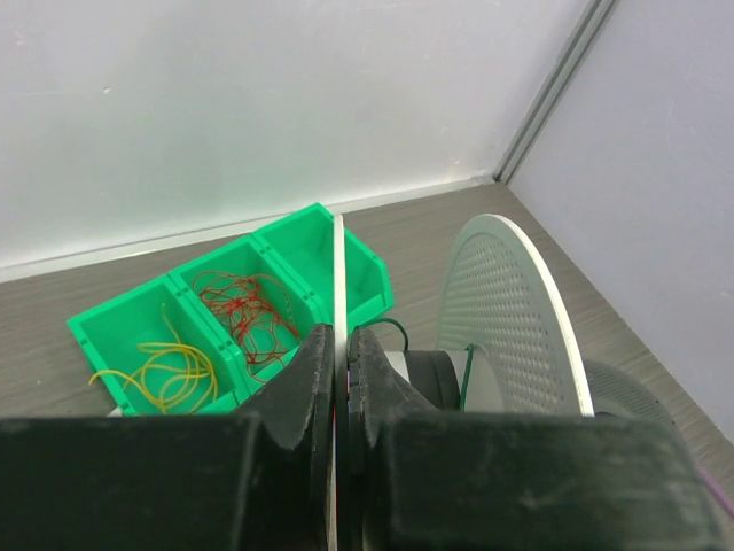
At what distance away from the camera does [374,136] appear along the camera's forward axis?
78.1cm

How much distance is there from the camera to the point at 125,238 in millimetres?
705

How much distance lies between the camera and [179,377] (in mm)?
583

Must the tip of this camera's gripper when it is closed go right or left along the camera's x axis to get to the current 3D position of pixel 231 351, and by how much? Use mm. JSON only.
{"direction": "left", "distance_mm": 142}

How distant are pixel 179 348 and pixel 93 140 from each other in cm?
26.7

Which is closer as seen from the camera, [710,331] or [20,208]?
[20,208]

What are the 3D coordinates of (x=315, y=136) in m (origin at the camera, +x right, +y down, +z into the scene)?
(-0.075, -0.204, 0.726)

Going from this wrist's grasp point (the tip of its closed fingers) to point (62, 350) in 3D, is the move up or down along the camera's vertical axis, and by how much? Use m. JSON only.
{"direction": "down", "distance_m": 0.071}

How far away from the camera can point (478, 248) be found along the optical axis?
20.9 centimetres

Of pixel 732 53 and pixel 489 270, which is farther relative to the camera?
pixel 732 53

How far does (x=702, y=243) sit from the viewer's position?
2.394ft

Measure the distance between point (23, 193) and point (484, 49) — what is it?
0.66 meters

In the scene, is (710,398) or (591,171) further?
(591,171)

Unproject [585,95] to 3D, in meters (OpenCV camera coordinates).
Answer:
(0.364, -0.299, 0.838)

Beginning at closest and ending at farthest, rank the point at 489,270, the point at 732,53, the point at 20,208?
the point at 489,270
the point at 20,208
the point at 732,53

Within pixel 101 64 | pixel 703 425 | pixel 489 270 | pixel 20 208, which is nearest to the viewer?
pixel 489 270

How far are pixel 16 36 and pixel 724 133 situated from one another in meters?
0.84

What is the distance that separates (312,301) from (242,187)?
0.784 feet

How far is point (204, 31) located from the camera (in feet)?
1.75

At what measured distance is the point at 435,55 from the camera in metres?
0.71

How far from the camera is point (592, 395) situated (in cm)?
63.9

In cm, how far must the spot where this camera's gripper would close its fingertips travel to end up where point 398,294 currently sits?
61.0

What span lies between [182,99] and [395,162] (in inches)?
15.02

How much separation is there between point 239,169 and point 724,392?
0.78m

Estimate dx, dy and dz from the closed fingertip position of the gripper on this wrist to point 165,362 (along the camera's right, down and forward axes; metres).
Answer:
(-0.236, 0.086, 0.441)

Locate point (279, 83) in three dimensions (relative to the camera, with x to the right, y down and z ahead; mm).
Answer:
(-113, -245, 629)

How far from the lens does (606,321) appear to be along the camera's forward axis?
2.704 ft
